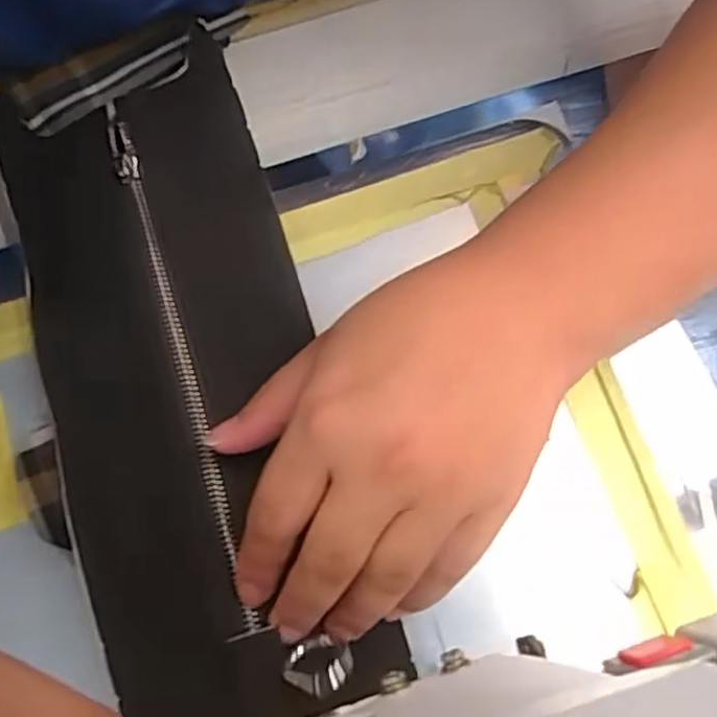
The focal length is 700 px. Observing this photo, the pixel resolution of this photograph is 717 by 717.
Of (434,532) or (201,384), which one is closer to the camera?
(434,532)

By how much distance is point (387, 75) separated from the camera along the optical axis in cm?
37.8

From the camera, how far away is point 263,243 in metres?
0.31

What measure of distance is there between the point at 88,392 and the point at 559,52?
0.29 metres

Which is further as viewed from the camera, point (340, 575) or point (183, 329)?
point (183, 329)

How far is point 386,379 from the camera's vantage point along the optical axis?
23.2 centimetres

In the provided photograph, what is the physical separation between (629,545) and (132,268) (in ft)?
0.81

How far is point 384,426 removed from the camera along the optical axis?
0.23 meters

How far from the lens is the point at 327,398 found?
23.6 cm

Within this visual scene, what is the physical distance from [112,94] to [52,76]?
3.7 cm

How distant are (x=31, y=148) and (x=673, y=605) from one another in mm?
341

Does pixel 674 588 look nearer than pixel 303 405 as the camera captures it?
No

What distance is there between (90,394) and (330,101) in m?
0.19

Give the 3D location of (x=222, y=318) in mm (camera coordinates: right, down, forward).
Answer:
(-60, -17, 308)

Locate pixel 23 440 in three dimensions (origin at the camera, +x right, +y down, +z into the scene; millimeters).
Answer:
(-143, 36, 294)

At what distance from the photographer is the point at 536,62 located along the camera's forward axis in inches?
14.49

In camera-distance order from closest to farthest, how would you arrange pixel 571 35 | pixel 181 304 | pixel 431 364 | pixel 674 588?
pixel 431 364
pixel 674 588
pixel 181 304
pixel 571 35

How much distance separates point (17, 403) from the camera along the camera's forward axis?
0.30m

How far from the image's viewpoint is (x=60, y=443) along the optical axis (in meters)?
0.29

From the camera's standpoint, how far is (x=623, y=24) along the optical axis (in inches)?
14.50

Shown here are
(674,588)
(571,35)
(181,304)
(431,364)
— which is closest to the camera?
(431,364)

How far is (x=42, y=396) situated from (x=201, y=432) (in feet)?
0.23

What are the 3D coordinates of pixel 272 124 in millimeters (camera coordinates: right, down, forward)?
(-44, -117, 361)
